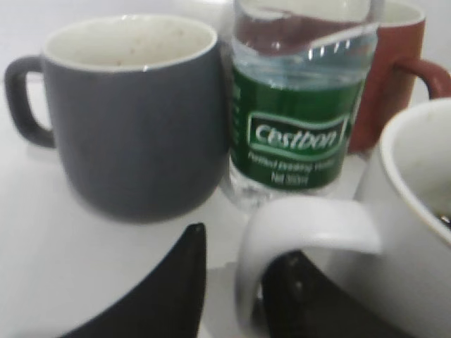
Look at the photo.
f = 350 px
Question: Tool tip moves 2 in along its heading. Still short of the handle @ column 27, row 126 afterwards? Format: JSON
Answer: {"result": true}

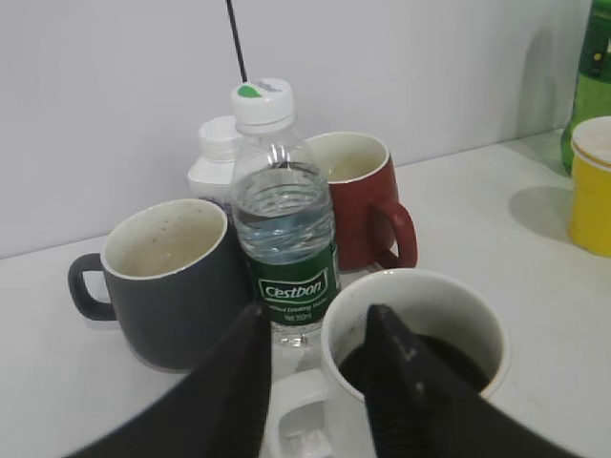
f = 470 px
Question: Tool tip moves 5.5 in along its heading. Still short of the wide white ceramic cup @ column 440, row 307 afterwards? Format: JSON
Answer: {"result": false}

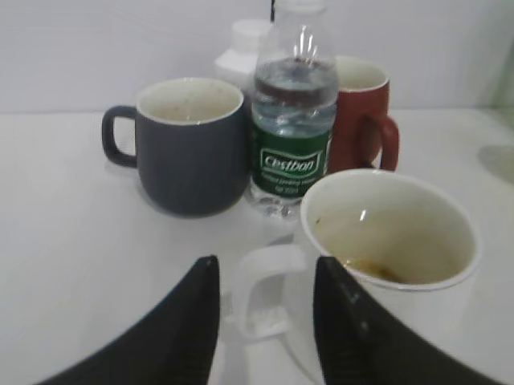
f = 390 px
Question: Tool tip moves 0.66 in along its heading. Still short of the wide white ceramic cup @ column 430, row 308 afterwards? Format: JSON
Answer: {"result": true}

